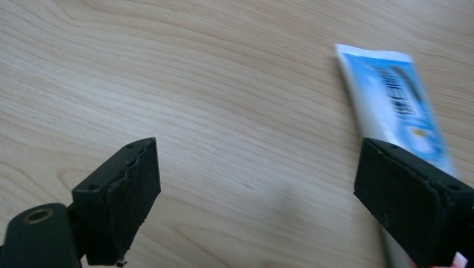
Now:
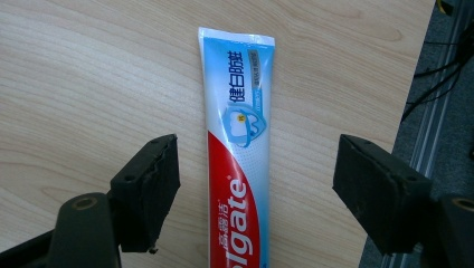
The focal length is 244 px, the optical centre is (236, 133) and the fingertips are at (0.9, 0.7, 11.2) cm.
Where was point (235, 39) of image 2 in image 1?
[373, 55]
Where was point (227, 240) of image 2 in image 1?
out of view
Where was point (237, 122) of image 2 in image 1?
[416, 136]
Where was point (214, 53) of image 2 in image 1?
[359, 66]
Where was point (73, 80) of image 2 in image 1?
[207, 101]
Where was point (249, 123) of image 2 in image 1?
[433, 139]
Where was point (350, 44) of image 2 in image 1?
out of view
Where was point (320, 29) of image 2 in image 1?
[449, 48]
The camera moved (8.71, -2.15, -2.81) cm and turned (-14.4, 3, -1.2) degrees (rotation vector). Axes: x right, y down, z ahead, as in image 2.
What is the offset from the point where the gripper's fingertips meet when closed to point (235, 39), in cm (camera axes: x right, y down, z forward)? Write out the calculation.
Match in image 1: (373, 55)
Lens distortion: small
Without the rotation = (373, 55) rotated by (14.4, -3, 1.2) degrees = (374, -13)
Shift in x = 374 - 235 = 139 px
Pixels from centre = 374 - 236 = 138 px
Depth = (focal length * move right - pixels from centre * move ahead) / shift = (244 * 8.71 - 138 * (-2.81)) / 139 = (2125.24 - (-387.78)) / 139 = 2513.02 / 139 = 18.1 cm
Right of the camera = (x - centre x) * depth / focal length = (235 - 236) * 18.1 / 244 = -0.1 cm
Down from the camera = (y - centre y) * depth / focal length = (39 - 133) * 18.1 / 244 = -7.0 cm
From the fingertips = (right, down, depth) - fingertips = (-0.1, -7.0, 18.1) - (0.9, 0.7, 11.2) = (-1.0, -7.7, 6.9) cm
Between the fingers? no
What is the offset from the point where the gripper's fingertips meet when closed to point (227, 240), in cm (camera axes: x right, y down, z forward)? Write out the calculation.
Match in image 1: out of view, so can't triangulate
Estimated depth ≈ 14.6 cm
Right of the camera = (x - centre x) * depth / focal length = (227 - 236) * 14.6 / 244 = -0.5 cm
Down from the camera = (y - centre y) * depth / focal length = (240 - 133) * 14.6 / 244 = 6.4 cm
From the fingertips = (right, down, depth) - fingertips = (-0.5, 6.4, 14.6) - (0.9, 0.7, 11.2) = (-1.4, 5.7, 3.4) cm
Between the fingers? no
